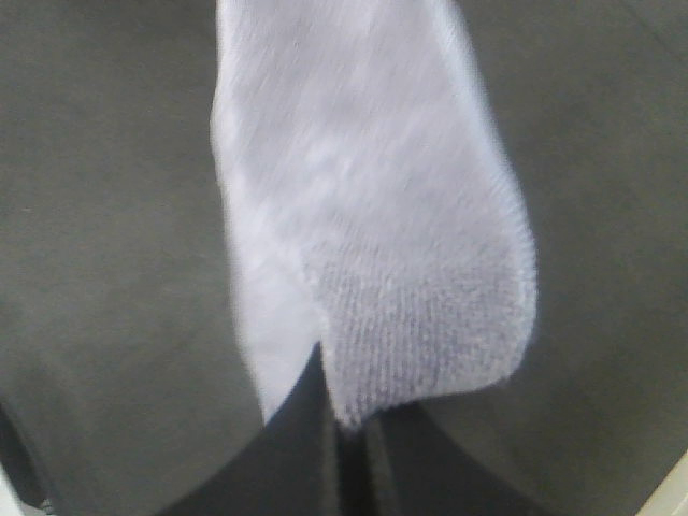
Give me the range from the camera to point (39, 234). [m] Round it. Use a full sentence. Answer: The camera is separated from point (39, 234) by 0.39 metres.
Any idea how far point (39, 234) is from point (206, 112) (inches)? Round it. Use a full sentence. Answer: The segment joining point (39, 234) and point (206, 112) has a length of 6 inches.
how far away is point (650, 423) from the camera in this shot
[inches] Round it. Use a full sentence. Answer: The estimated depth of point (650, 423) from the camera is 15 inches.
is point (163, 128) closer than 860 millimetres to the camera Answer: yes
